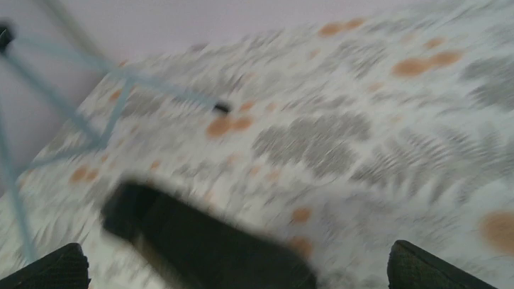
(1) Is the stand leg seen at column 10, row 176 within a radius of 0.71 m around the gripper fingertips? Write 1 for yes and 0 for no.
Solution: 1
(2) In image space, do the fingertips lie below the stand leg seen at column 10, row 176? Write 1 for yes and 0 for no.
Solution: 1
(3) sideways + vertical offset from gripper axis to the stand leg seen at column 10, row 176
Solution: 0.303 m to the left, then 0.125 m down
